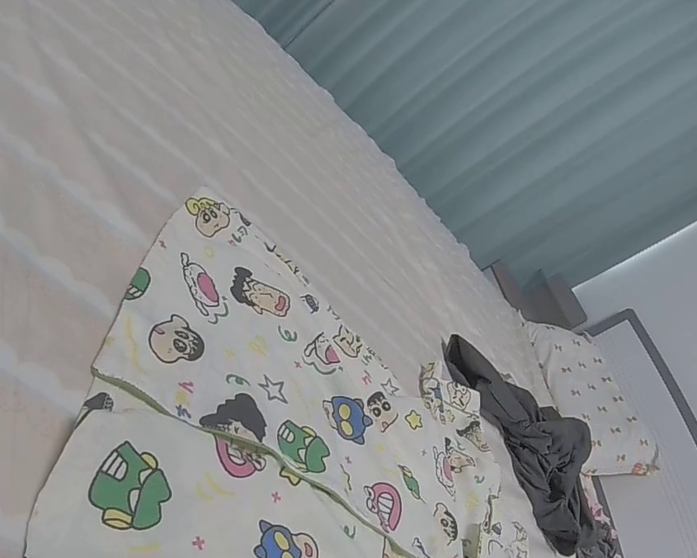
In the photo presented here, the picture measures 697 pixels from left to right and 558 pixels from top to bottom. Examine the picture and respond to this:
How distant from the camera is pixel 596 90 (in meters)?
1.458

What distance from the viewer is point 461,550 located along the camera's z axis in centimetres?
39.6

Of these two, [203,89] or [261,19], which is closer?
[203,89]

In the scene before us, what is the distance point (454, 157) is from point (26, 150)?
5.005 feet

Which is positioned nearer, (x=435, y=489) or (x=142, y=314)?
(x=142, y=314)

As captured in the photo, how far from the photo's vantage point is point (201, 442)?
24.0 centimetres

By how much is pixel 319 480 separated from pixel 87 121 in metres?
0.380

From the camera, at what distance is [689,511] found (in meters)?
1.058

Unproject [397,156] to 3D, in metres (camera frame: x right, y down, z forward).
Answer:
(0.181, -0.457, 1.617)

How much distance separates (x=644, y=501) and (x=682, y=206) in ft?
4.471

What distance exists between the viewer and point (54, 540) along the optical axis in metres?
0.145

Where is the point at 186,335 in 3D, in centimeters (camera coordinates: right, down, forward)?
(-11.8, 3.7, 29.9)

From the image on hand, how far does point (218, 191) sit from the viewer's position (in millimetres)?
464

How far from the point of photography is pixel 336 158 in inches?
35.42

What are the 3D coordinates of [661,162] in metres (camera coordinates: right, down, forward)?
(1.300, -0.567, 1.615)

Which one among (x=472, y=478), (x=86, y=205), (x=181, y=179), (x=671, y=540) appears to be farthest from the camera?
(x=671, y=540)

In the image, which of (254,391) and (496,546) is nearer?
(254,391)

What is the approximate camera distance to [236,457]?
25.7 centimetres

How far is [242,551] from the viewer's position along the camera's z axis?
21.8cm

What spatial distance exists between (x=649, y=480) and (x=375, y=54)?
173.7cm

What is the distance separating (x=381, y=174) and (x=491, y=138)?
67.1cm

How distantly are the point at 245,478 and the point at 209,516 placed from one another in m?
0.041

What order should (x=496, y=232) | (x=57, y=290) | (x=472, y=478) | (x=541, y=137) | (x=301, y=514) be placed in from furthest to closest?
(x=496, y=232) → (x=541, y=137) → (x=472, y=478) → (x=301, y=514) → (x=57, y=290)
